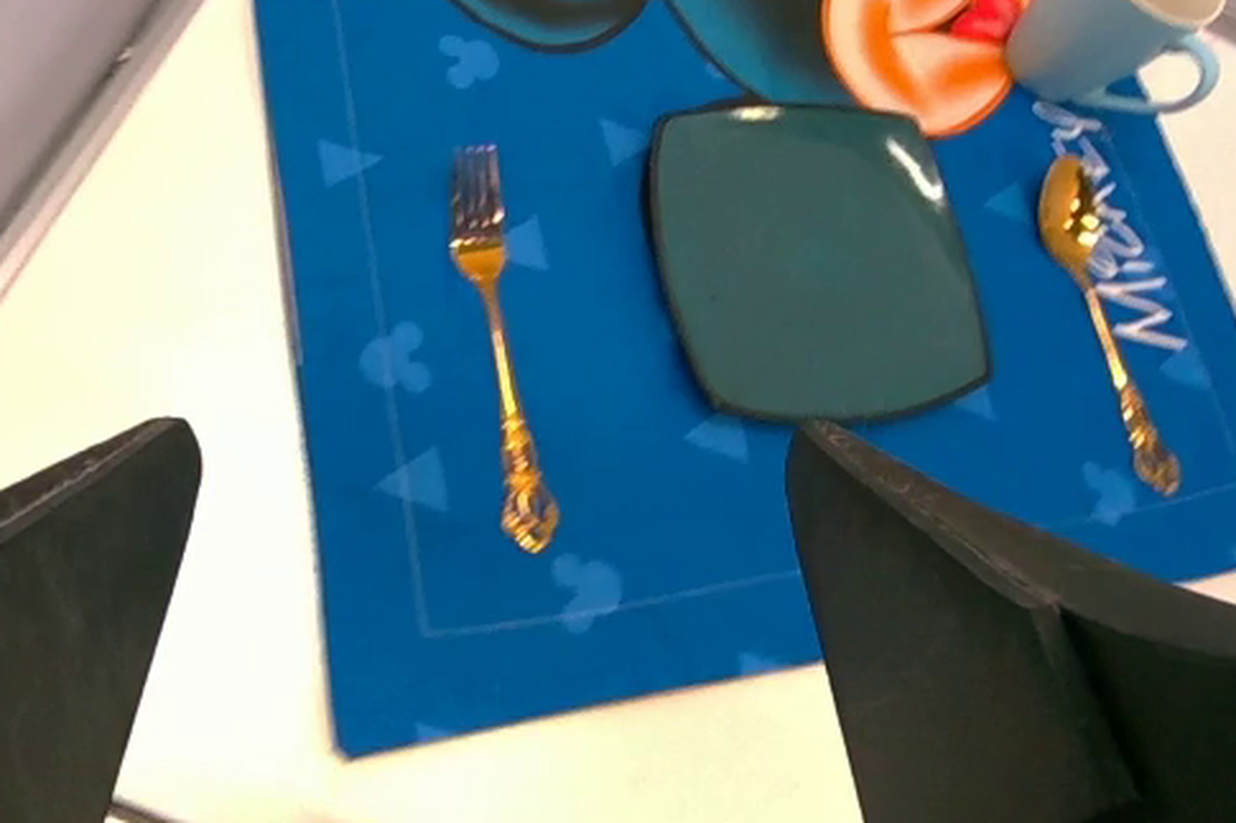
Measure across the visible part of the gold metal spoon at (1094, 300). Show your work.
Actual span ≈ 19.5 cm
Opposite edges: (1053, 167), (1153, 488)
Apparent span = √((1153 - 1053)² + (488 - 167)²) = 336 px
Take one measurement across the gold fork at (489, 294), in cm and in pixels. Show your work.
Actual span ≈ 21.2 cm
Opposite edges: (464, 148), (535, 552)
Apparent span = √((535 - 464)² + (552 - 148)²) = 410 px
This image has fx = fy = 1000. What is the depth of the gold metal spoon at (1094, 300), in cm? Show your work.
Distance from the camera = focal length · actual span / apparent span = 1000 · 19.5 / 336 = 58.0 cm
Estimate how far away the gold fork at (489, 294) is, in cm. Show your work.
Distance from the camera = focal length · actual span / apparent span = 1000 · 21.2 / 410 = 51.7 cm
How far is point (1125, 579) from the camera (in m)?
0.086
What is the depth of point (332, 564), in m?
0.444
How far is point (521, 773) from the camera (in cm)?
43.3
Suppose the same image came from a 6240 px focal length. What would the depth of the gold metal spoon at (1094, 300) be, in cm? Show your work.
Distance from the camera = focal length · actual span / apparent span = 6240 · 19.5 / 336 = 362.1 cm
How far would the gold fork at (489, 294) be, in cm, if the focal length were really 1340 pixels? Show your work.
Distance from the camera = focal length · actual span / apparent span = 1340 · 21.2 / 410 = 69.3 cm
